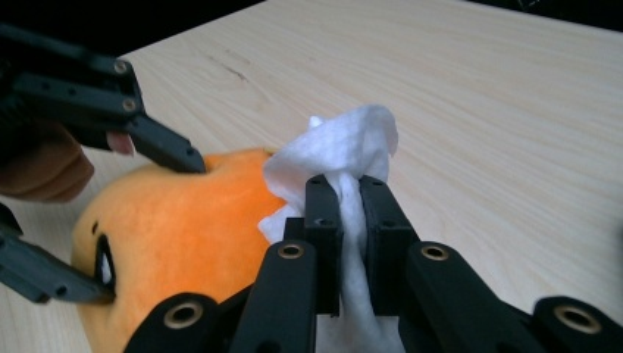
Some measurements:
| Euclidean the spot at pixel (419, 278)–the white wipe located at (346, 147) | 5.1 cm |
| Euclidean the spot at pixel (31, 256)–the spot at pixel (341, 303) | 11.8 cm |
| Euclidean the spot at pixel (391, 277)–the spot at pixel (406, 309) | 0.8 cm |
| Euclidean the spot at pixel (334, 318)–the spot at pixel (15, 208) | 30.8 cm |
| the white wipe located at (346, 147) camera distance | 10.1 cm |
